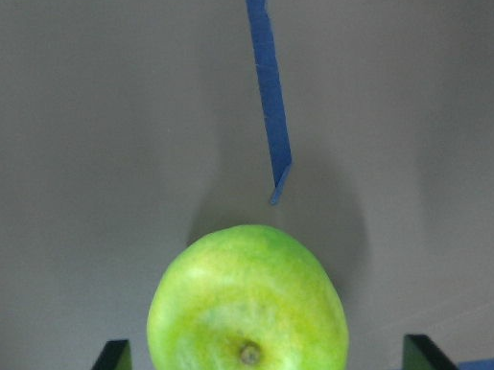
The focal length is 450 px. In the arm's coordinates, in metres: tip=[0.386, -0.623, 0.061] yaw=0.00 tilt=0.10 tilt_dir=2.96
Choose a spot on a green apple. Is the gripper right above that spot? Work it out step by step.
Green apple: at (249, 333)
Where the gripper would land: (264, 347)
Offset right in the image ~ -0.005 m
Offset up in the image ~ 0.005 m
Image right, in the arm's axes = (cos(yaw), sin(yaw)) = (cos(0.00), sin(0.00)) = (1.000, 0.000)
Image up, in the arm's axes = (-sin(yaw), cos(yaw)) = (0.000, 1.000)
Move = offset right * image right + offset up * image up = -0.005 * (1.000, 0.000) + 0.005 * (0.000, 1.000) = (-0.005, 0.005) m
Goal = tip + move = (0.386, -0.623) + (-0.005, 0.005) = (0.381, -0.618) m
Distance to move = sqrt((-0.005)**2 + 0.005**2) = 0.007 m
Lined up (within 0.02 m)? 0.007 < 0.02, so yes
